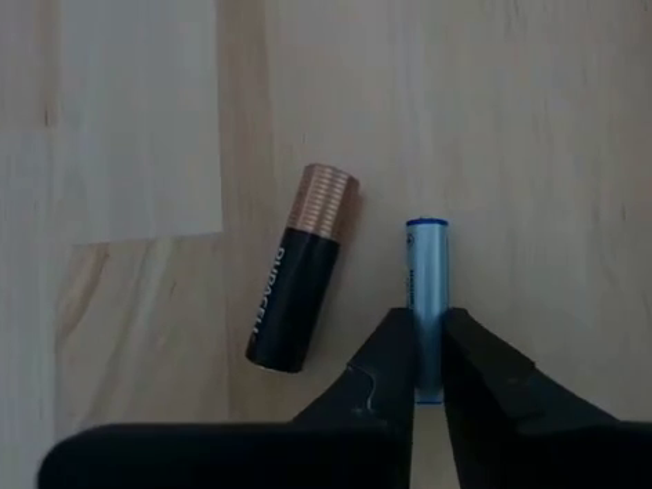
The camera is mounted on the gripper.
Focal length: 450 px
With left and right reversed by mistake, which of the slim blue-capped battery at [426, 228] or the fatter copper-topped battery at [322, 212] would be picked as 'the one on the left'?
1: the slim blue-capped battery 2: the fatter copper-topped battery
1: the slim blue-capped battery
A curtain drawn sideways across the camera's view hides the fatter copper-topped battery at [322, 212] sooner than the slim blue-capped battery at [426, 228]. Was it drawn from the right or left?
1: left 2: right
1: left
